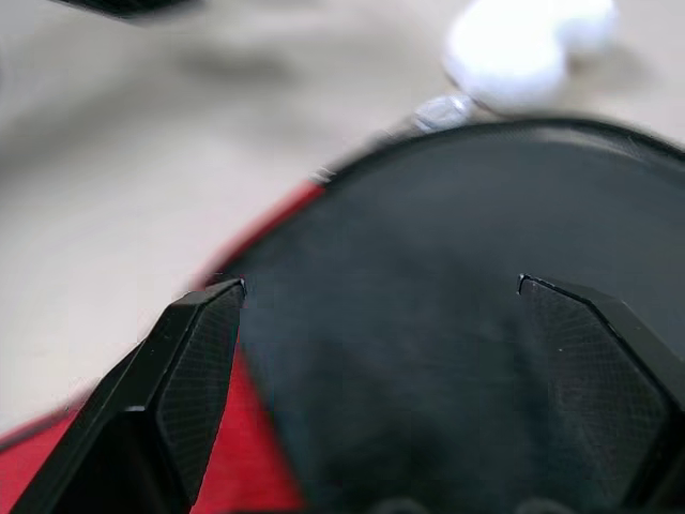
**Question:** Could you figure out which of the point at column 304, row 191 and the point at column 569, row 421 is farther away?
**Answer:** The point at column 304, row 191.

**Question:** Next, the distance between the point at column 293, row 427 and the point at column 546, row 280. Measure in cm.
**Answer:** 7.6 cm.

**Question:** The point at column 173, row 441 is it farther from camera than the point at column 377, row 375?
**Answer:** No.

